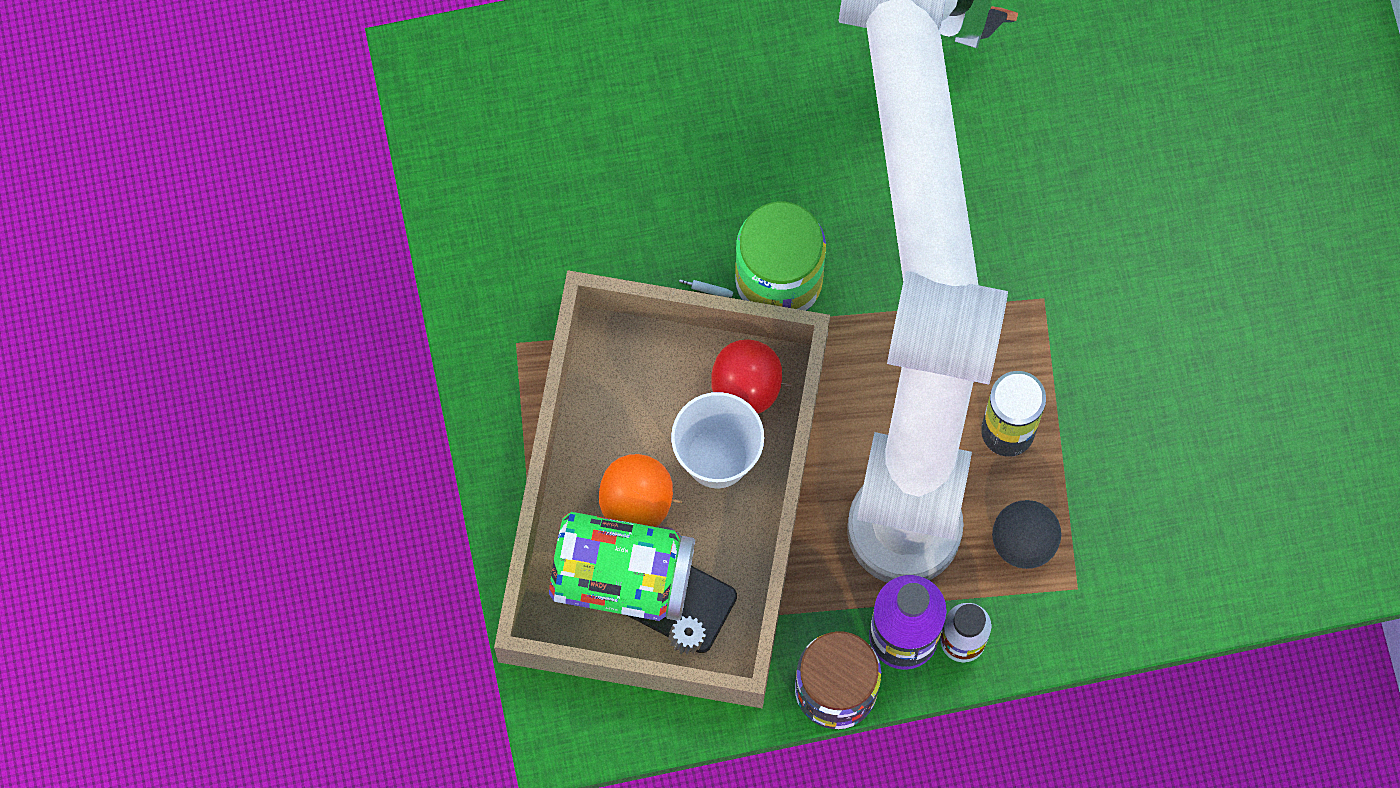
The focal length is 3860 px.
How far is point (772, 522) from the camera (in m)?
3.779
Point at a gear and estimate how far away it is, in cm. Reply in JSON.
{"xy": [687, 635], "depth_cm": 373.7}
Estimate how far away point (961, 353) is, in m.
3.387
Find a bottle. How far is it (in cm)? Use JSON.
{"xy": [907, 622], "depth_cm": 360.7}
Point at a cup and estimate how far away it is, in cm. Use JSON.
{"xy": [717, 438], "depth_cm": 379.7}
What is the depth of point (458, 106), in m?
3.894
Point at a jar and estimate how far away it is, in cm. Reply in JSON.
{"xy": [621, 567], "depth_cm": 363.8}
